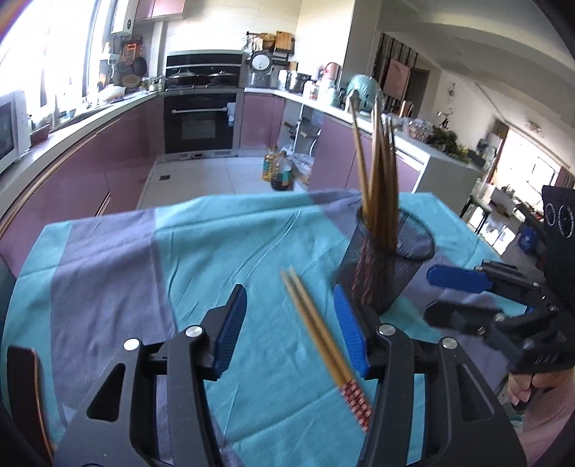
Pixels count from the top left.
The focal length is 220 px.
Operator: What is the Euclidean distance between the point at (x=202, y=157) and the oven seen at (x=201, y=122)?
[a] 0.8 m
[b] 0.4 m
[c] 1.5 m
Robot: b
Operator: What is the Euclidean distance between the point at (x=312, y=366) and the point at (x=254, y=121)?
[a] 1.5 m
[b] 2.4 m
Robot: b
Operator: What is the Euclidean distance between the point at (x=476, y=200) and the point at (x=267, y=84)?
[a] 1.6 m
[b] 3.9 m
[c] 6.0 m
[d] 2.5 m
Robot: d
